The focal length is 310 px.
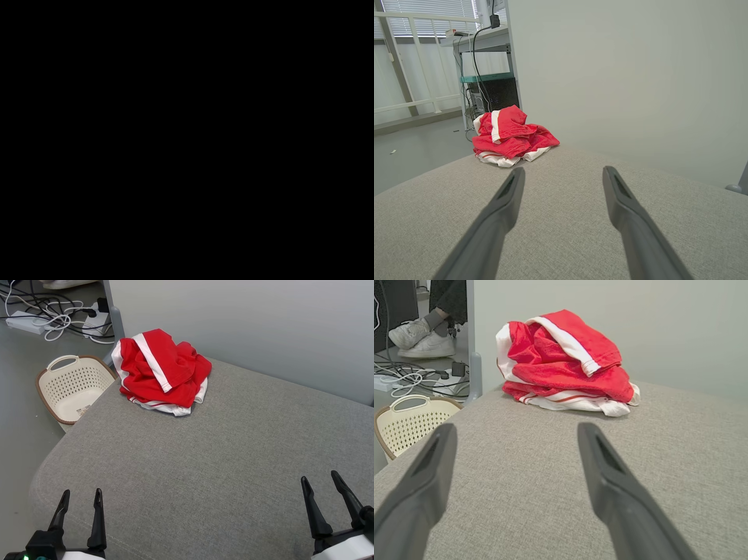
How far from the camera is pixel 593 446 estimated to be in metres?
0.096

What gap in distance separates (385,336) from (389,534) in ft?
6.070

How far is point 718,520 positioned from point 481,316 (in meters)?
0.844

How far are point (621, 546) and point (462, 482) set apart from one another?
249mm

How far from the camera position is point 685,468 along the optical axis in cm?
33.0

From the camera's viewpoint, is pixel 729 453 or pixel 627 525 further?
pixel 729 453

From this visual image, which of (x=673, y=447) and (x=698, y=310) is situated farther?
(x=698, y=310)

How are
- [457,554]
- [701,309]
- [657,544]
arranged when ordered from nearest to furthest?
[657,544] → [457,554] → [701,309]

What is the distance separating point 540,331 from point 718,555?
33.9 centimetres

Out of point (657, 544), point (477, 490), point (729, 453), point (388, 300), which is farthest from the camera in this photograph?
point (388, 300)

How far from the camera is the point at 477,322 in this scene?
3.036ft

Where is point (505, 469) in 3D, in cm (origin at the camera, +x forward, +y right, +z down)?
(31.4, -5.7, 5.0)

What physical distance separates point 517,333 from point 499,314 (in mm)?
477

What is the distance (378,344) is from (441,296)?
0.452m

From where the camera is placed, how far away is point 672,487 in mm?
307

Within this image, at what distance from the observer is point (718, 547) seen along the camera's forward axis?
0.258 metres

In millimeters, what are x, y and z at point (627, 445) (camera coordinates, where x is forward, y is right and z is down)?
(358, 73, 28)

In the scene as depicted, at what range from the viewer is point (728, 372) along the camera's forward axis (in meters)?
0.764

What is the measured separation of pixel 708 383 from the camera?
2.594ft

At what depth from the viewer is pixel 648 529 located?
0.070 metres

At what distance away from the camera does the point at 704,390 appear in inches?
31.48

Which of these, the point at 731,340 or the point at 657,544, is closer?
the point at 657,544

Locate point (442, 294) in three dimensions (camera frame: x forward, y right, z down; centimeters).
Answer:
(153.3, -63.1, -66.8)
